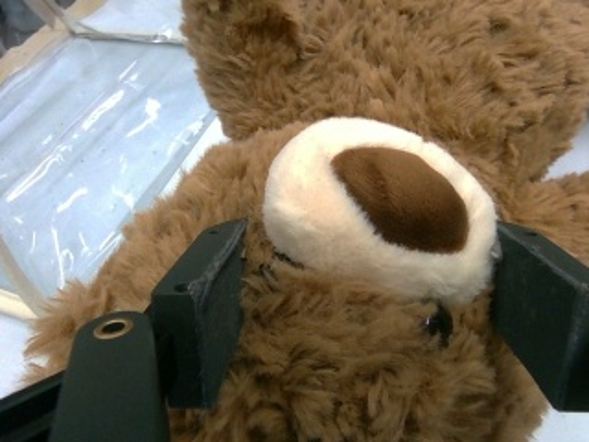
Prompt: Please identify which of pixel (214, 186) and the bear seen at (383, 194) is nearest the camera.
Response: the bear seen at (383, 194)

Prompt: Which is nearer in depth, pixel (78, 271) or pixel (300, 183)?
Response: pixel (300, 183)

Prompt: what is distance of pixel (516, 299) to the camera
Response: approx. 0.082 m

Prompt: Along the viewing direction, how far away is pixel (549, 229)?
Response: approx. 0.136 m

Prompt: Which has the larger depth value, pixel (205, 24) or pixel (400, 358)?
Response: pixel (205, 24)

